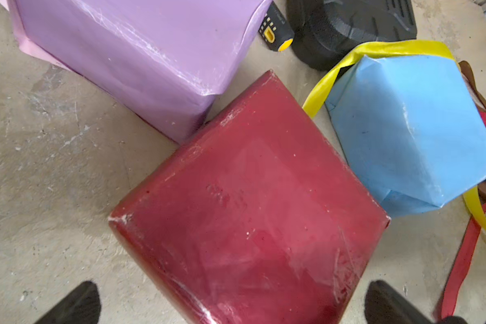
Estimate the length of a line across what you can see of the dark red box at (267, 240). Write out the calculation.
Real size ≈ 13.2 cm
Opposite edges: (184, 144), (339, 322)
Size in the image = sqrt((339 - 184)^2 + (322 - 144)^2) = 236 px
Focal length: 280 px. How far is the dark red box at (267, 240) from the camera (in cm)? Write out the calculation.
Depth = focal length * real size / size in the image = 280 * 13.2 / 236 = 15.7 cm
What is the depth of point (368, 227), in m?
0.188
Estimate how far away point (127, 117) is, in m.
0.219
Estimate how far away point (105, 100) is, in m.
0.215
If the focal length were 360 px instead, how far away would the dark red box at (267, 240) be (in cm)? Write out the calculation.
Depth = focal length * real size / size in the image = 360 * 13.2 / 236 = 20.1 cm
